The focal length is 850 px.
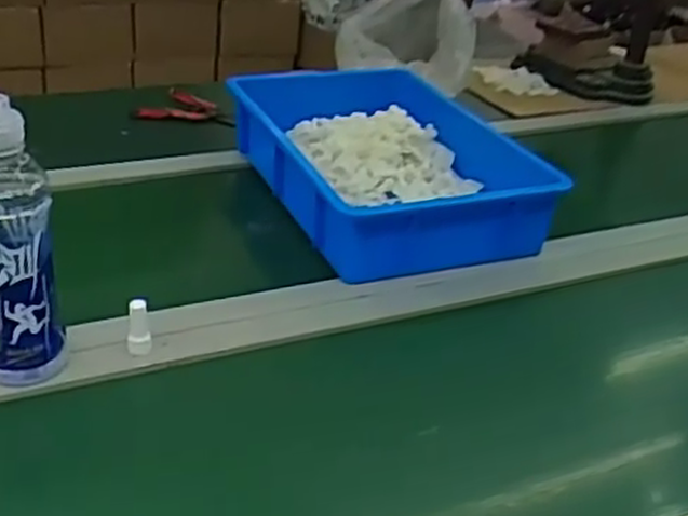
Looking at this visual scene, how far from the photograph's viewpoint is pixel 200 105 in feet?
4.24

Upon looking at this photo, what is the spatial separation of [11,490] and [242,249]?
18.49 inches

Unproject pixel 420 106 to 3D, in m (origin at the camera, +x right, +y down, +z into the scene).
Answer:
(0.105, -0.208, 1.167)

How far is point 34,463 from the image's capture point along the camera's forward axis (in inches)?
25.48

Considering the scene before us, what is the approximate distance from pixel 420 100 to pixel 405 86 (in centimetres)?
3.7

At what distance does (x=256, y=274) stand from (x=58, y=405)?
1.299 feet

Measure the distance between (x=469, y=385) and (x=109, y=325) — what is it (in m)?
0.33

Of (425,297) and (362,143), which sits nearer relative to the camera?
(425,297)

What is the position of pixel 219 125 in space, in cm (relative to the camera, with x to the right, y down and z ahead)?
(-18.7, -19.9, 127.3)

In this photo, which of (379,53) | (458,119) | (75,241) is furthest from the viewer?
(379,53)

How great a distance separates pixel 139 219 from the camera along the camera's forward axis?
103.6cm

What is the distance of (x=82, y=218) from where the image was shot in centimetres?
101.4

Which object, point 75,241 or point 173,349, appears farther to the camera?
point 75,241

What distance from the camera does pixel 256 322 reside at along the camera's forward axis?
0.80m

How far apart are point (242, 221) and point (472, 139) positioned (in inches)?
12.49

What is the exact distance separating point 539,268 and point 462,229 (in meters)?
0.12

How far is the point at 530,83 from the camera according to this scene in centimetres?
152.4

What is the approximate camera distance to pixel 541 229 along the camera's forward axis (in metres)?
0.93

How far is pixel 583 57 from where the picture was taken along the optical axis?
5.170 ft

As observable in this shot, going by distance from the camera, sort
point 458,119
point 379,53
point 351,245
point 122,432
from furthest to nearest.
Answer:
point 379,53 → point 458,119 → point 351,245 → point 122,432

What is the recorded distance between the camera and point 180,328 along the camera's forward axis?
782 mm

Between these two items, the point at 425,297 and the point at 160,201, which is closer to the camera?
the point at 425,297

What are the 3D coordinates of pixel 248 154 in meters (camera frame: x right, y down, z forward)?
(-0.125, -0.136, 1.112)
